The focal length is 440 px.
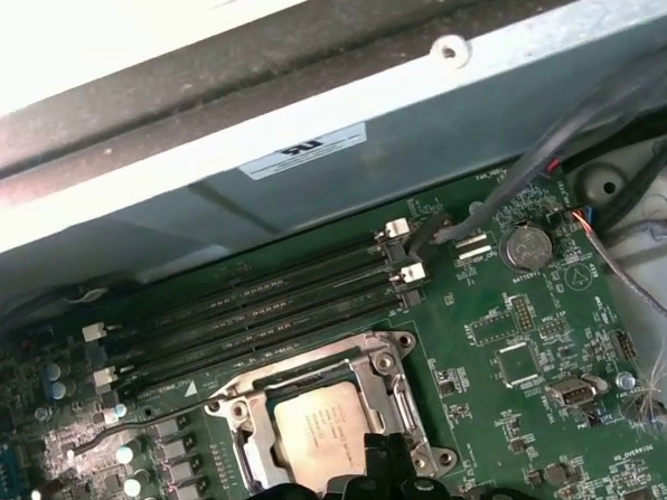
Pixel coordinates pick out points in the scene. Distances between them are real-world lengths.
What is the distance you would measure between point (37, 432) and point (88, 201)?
20.8 centimetres

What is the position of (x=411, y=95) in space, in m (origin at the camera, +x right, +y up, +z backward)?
(0.011, 0.021, -0.061)

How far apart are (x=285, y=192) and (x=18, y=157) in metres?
0.080

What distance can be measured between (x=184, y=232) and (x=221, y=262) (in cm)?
7.1

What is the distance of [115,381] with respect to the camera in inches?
7.95

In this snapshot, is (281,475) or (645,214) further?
(645,214)

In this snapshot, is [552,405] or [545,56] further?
[552,405]

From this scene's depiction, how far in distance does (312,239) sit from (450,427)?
0.351ft

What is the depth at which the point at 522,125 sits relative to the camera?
0.495ft

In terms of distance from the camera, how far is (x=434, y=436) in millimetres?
201

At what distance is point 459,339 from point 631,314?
87mm

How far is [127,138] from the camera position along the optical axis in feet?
0.204

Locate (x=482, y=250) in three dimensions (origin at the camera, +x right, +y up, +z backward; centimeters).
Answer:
(6.9, 0.0, -20.6)

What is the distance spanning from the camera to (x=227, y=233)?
163 millimetres

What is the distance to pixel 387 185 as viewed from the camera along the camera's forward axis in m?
0.179

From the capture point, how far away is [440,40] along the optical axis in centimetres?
6.0

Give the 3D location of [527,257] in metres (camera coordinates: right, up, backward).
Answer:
(0.087, -0.004, -0.198)

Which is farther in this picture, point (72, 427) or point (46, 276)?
point (72, 427)

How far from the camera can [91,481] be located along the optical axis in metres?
0.208

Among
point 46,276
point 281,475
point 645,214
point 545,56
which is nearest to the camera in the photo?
point 545,56

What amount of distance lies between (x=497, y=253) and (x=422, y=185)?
0.155ft

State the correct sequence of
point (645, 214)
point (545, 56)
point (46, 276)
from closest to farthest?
1. point (545, 56)
2. point (46, 276)
3. point (645, 214)

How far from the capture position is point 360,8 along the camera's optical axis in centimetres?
6.0
